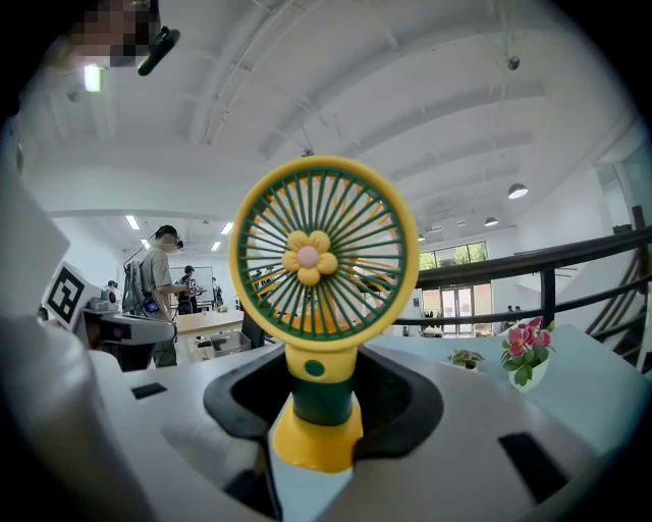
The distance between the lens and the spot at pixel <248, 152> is 7 ft.
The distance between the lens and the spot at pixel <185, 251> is 13 ft.
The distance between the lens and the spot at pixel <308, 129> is 7 ft.
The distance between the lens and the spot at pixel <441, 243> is 15 ft.
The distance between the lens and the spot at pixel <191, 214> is 5 ft.
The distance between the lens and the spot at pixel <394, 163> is 10 ft.
